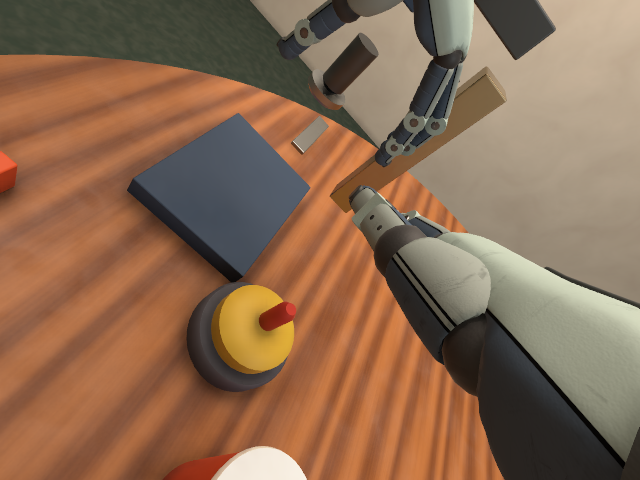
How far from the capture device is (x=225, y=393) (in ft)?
1.19

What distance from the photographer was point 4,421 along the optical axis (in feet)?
0.83

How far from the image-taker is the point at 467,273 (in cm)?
8.3

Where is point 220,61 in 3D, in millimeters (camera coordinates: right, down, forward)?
(-525, -942, 1839)

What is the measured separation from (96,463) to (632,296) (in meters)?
3.48

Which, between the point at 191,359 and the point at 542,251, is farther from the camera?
the point at 542,251

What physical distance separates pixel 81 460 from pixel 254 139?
1.388 feet

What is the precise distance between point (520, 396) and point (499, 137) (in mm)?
2620

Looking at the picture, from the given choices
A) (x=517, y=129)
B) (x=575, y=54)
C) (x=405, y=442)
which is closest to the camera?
(x=405, y=442)

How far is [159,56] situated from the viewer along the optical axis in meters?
1.57

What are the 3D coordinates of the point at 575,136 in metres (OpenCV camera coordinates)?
(1.578, -0.639, 2.150)

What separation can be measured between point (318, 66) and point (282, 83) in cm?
44.3

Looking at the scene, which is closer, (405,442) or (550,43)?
(405,442)

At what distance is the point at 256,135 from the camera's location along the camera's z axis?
53.6cm

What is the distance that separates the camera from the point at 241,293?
0.36 m

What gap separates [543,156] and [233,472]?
264.7cm

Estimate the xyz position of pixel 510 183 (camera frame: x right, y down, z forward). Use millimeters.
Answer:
(1343, -398, 2454)

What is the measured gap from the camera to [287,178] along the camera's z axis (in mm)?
539

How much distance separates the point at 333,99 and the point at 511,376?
1.084ft

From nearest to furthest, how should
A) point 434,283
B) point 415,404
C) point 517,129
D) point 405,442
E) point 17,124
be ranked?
point 434,283
point 17,124
point 405,442
point 415,404
point 517,129

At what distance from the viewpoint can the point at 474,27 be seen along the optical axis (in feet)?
6.58

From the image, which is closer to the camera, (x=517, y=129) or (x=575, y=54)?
(x=575, y=54)

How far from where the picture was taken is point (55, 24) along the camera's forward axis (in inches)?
50.88
